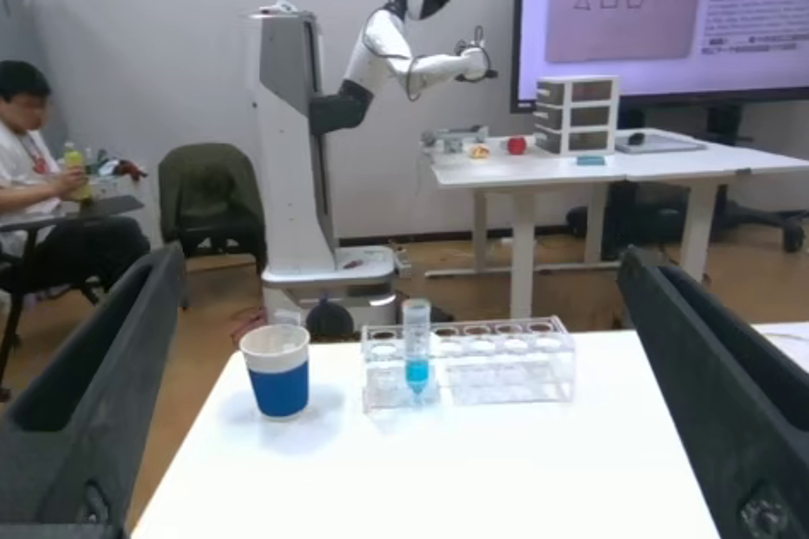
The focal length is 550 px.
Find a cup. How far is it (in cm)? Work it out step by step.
Position in the image: (275, 345)
Edge pixels: (274, 326), (274, 417)
Size in pixels = 417 - 326 = 91 px
True size ≈ 10.2 cm
Distance from the camera = focal length × true size / size in pixels = 550 × 10.2 / 91 = 61.6 cm
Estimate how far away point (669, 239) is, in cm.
328.7
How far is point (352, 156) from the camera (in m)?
3.546
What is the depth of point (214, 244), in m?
3.239
